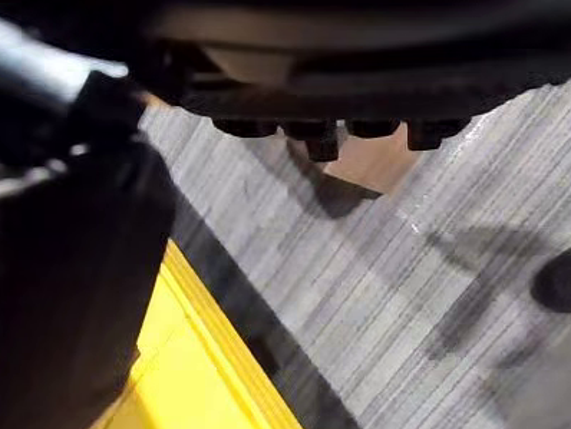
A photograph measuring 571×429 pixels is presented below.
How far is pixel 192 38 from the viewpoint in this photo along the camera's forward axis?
5.2cm

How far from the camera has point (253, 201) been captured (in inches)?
34.32

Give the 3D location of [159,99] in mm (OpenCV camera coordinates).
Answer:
(-18, -16, 63)

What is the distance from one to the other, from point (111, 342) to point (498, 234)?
0.64m

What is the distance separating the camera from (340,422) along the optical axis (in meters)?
0.72

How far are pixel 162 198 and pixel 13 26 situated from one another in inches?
1.08

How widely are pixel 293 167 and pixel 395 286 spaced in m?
0.29

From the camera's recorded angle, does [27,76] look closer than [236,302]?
Yes

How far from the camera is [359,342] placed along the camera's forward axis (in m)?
0.72

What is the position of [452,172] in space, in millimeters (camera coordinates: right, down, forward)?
(258, -63, 663)

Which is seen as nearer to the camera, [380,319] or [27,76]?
[27,76]

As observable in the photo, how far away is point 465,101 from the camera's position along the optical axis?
7.0 centimetres

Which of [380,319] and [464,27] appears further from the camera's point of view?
[380,319]

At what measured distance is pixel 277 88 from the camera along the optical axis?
0.06 m

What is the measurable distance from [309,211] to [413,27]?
74.9 cm

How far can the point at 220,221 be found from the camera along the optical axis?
0.91 metres

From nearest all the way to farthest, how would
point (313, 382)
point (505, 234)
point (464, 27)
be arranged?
point (464, 27), point (505, 234), point (313, 382)

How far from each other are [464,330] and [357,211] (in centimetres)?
25.1

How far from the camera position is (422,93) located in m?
0.07

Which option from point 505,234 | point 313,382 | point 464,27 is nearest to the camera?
point 464,27

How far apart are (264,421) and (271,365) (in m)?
0.28

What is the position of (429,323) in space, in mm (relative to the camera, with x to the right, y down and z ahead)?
(221, 168, 657)

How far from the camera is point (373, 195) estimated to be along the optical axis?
73.4cm
